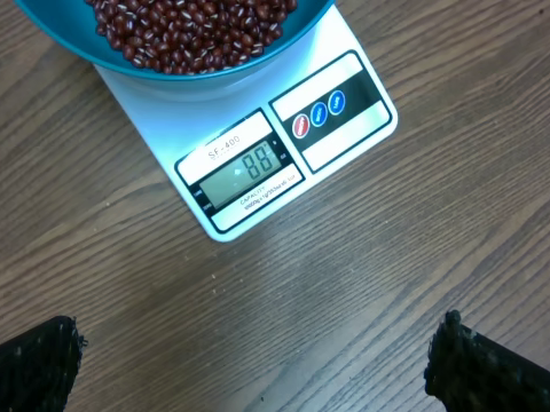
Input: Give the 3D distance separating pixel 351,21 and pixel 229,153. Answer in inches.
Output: The 3D distance between pixel 351,21 and pixel 229,153 comes to 5.3 in.
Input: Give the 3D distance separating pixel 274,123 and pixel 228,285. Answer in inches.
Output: The 3D distance between pixel 274,123 and pixel 228,285 comes to 4.6 in.
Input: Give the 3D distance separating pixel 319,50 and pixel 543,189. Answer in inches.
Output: The 3D distance between pixel 319,50 and pixel 543,189 comes to 7.8 in.
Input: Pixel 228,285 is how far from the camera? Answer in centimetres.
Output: Pixel 228,285 has a depth from the camera of 26.1 cm.
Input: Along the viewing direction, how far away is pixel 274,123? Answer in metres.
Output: The estimated depth of pixel 274,123 from the camera is 0.244 m.
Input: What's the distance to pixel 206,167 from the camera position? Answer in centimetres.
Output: Along the camera's viewing axis, pixel 206,167 is 23.9 cm out.
